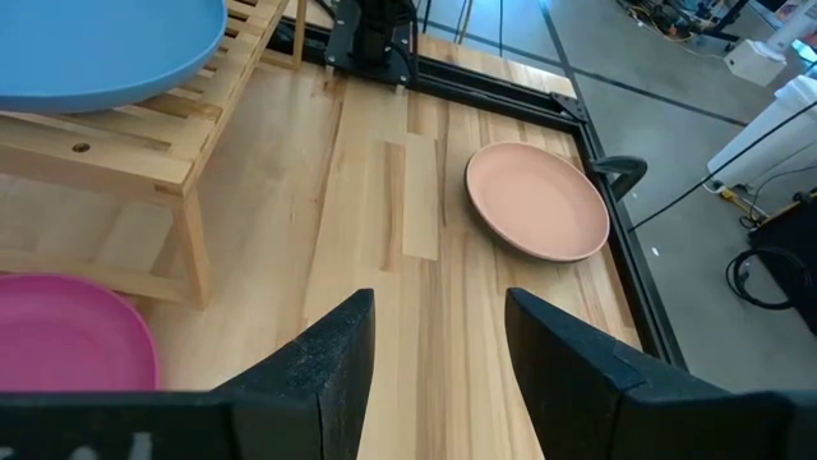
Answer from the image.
From fingertips to the blue plate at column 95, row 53, what's the distance? No need to be exact. Reply in plain English.
=> The fingertips are 29 cm from the blue plate.
